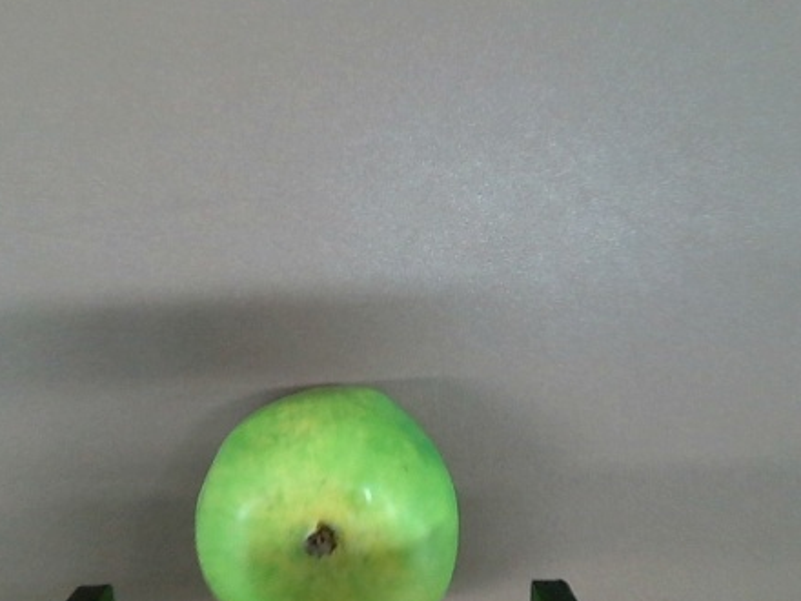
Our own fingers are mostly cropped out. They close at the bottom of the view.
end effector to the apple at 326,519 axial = 0.9 inches.
